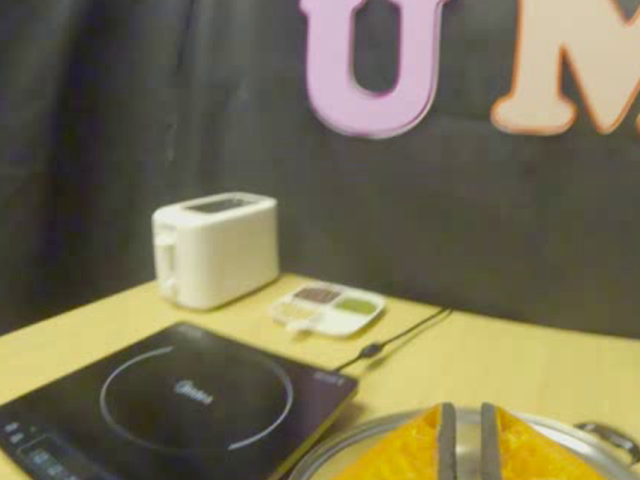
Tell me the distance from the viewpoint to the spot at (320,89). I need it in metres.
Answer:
Roughly 0.819 m from the viewpoint.
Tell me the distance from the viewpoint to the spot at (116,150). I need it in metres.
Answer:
Roughly 0.914 m from the viewpoint.
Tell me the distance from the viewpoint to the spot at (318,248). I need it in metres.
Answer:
Roughly 0.915 m from the viewpoint.
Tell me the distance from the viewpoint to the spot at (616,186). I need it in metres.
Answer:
Roughly 0.592 m from the viewpoint.
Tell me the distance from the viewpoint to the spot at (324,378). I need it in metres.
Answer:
Roughly 0.516 m from the viewpoint.
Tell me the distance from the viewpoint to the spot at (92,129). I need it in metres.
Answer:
Roughly 0.891 m from the viewpoint.
